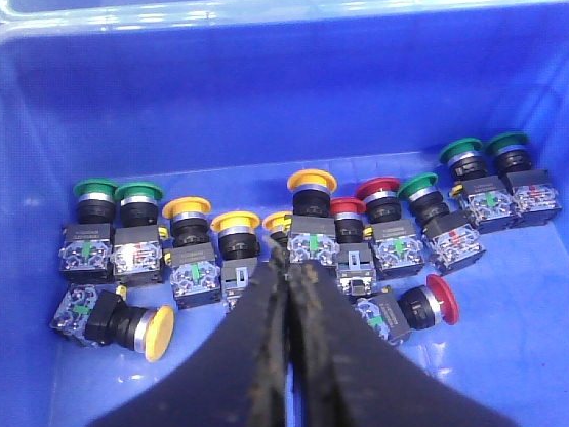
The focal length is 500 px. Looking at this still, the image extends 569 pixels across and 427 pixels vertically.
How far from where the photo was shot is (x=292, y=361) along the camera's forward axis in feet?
0.376

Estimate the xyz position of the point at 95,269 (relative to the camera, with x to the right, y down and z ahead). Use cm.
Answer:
(-13.6, 4.0, 36.7)

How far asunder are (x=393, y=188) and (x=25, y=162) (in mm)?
271

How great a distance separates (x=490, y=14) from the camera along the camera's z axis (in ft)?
1.095

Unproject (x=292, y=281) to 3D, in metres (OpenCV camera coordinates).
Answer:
(0.002, 0.015, 0.109)

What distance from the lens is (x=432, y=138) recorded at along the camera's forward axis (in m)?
0.445

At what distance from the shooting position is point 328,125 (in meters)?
0.412

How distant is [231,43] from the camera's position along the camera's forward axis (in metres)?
0.325

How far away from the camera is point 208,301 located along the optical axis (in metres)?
0.380

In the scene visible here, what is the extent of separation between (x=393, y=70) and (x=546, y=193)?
6.46 inches

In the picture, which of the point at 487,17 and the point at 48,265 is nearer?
the point at 487,17

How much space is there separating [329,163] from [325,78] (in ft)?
0.339

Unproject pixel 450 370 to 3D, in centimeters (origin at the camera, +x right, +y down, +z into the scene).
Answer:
(11.7, 11.0, 36.6)

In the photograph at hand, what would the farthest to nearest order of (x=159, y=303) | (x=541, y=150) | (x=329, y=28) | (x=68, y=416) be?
(x=541, y=150), (x=159, y=303), (x=68, y=416), (x=329, y=28)

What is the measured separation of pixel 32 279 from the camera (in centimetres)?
33.2

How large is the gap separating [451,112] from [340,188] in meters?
0.112

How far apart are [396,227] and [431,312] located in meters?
0.069

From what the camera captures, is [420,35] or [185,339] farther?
[185,339]

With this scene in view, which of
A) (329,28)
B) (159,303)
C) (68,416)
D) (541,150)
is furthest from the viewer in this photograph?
(541,150)

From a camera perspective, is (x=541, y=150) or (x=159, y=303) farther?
(x=541, y=150)

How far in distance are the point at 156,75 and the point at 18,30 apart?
8.5 centimetres

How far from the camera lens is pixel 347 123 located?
414 mm

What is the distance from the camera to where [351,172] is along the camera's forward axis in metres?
0.448
